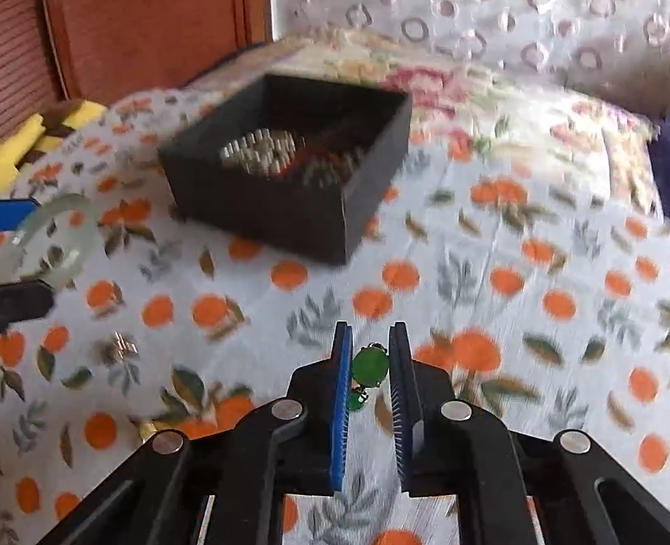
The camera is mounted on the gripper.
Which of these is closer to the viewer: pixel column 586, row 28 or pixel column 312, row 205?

It looks like pixel column 312, row 205 is nearer.

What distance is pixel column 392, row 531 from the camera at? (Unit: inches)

Looks like 5.2 in.

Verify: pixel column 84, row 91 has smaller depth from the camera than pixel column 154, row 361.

no

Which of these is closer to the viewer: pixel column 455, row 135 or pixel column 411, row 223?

Should be pixel column 411, row 223.

